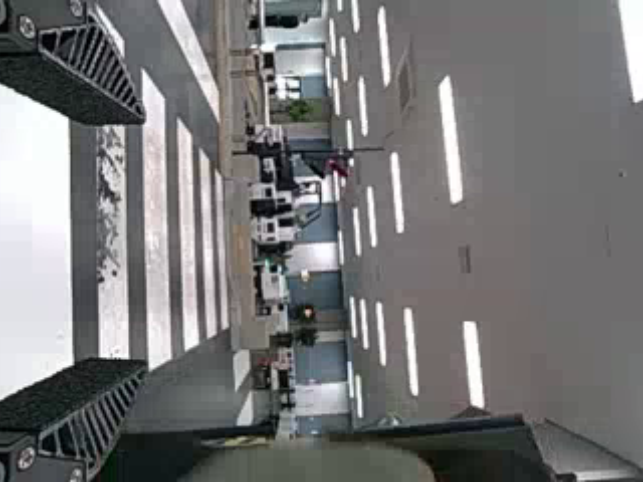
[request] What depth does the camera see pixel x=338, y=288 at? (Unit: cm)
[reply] Approximately 1289.3cm.
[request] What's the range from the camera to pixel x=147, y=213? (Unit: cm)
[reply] Looks like 318.2cm.
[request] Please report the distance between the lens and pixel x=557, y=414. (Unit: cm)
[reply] That's 286.8cm.
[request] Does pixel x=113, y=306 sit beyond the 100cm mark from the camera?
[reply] yes
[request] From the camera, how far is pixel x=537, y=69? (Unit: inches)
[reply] Somewhere near 112.7in.
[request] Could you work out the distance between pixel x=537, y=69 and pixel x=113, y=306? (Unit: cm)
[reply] 302.9cm or so.
